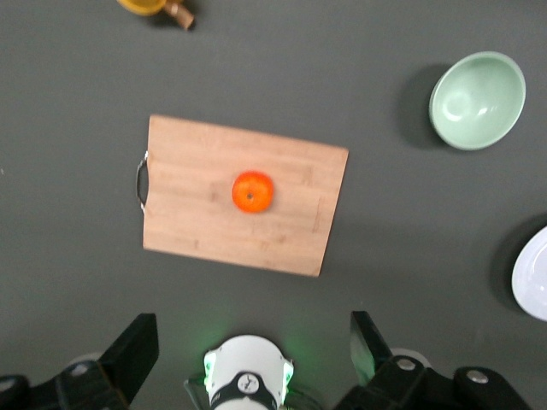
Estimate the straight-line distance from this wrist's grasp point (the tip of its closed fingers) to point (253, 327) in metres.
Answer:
0.535

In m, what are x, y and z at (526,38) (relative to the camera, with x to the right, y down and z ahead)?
(0.390, -0.265, 0.511)

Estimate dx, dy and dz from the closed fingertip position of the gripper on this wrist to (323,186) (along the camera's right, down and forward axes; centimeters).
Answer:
(9.2, -10.0, 40.5)

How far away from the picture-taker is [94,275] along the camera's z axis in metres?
0.635

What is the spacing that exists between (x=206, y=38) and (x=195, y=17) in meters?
0.034

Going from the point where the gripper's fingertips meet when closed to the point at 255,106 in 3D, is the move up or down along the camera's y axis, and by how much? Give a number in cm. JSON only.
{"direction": "up", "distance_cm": 23.0}

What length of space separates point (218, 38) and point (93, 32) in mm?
194

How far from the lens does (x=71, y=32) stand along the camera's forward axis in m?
0.510

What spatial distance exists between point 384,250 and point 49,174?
61.7 cm

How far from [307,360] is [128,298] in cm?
38.5

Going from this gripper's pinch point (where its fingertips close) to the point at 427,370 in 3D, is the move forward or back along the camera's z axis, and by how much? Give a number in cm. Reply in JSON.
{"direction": "back", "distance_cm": 6.0}

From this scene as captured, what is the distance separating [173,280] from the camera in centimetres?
63.7

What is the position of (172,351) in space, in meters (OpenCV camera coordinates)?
(-0.216, 0.298, 0.686)

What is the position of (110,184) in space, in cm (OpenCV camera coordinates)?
(-29.2, -4.3, 58.2)

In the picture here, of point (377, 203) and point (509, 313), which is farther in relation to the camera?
point (509, 313)

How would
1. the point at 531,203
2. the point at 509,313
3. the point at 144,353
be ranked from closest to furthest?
the point at 144,353, the point at 531,203, the point at 509,313

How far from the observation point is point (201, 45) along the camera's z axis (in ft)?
1.693

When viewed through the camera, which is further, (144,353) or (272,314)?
(272,314)

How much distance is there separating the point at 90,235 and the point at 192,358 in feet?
1.065

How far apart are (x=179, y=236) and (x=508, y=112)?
578 mm

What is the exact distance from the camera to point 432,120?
21.60 inches

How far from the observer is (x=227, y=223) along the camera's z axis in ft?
1.943

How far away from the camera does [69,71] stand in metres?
0.527

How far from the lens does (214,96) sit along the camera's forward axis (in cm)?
53.8

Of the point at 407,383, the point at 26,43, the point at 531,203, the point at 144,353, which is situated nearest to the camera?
the point at 407,383

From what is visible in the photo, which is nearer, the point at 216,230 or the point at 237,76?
the point at 237,76

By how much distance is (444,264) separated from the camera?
62.5 cm
